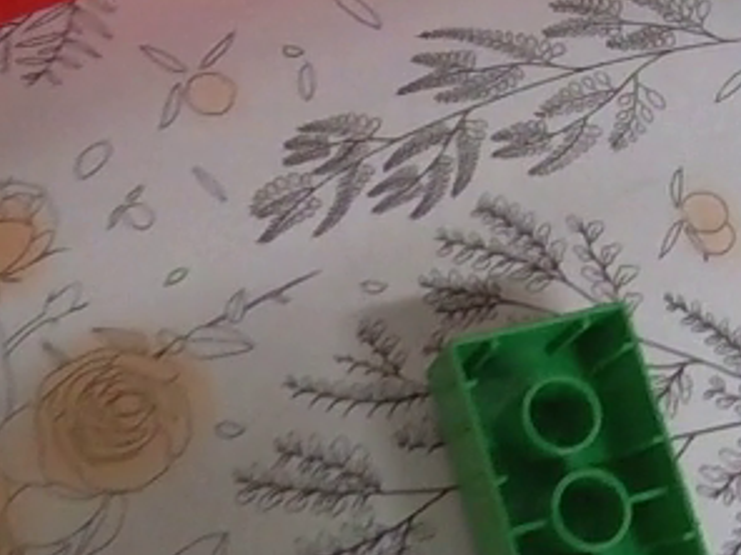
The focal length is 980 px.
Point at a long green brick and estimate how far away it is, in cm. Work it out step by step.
Location: (587, 513)
Edges: (478, 548), (684, 484)
Size in the image = √((684 - 478)² + (548 - 484)²) = 216 px
Real size ≈ 3.5 cm
Distance from the camera = focal length · real size / size in the image = 980 · 3.5 / 216 = 15.9 cm
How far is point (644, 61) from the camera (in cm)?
19.9
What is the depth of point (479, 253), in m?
0.18
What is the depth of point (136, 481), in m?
0.17
